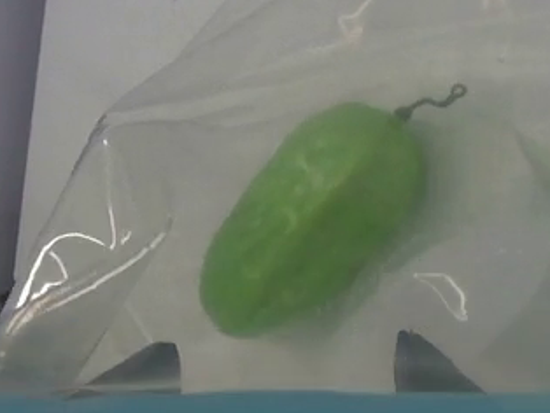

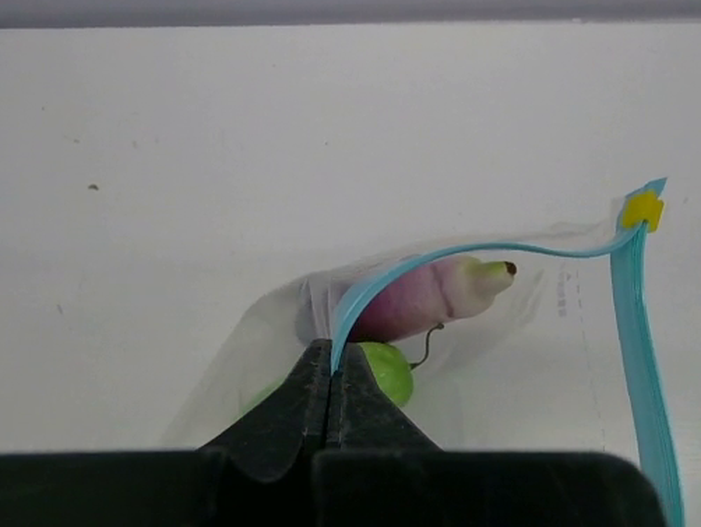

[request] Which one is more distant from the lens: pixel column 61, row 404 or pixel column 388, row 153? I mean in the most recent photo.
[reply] Pixel column 388, row 153, by depth.
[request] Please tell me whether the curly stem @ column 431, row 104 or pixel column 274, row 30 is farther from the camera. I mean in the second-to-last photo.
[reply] Pixel column 274, row 30, I'd say.
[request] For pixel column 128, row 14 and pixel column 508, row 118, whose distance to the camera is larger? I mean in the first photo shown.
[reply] Pixel column 128, row 14 sits farther back.
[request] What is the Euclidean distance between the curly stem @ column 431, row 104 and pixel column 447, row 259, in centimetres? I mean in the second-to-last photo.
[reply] The distance is about 5.5 centimeters.
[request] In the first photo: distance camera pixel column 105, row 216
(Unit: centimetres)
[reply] I'd estimate 44.1 centimeters.
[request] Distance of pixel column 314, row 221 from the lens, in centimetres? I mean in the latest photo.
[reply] Around 43.9 centimeters.
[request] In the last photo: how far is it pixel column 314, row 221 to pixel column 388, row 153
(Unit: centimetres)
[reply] That's roughly 8.8 centimeters.
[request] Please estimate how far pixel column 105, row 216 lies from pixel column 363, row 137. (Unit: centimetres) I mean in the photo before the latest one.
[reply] My estimate is 24.0 centimeters.
